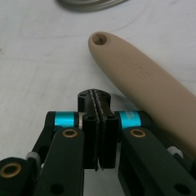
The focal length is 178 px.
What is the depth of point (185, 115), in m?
0.068
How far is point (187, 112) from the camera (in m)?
0.069
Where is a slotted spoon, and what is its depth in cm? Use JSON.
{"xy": [163, 98], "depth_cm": 7.4}
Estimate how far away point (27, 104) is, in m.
0.147
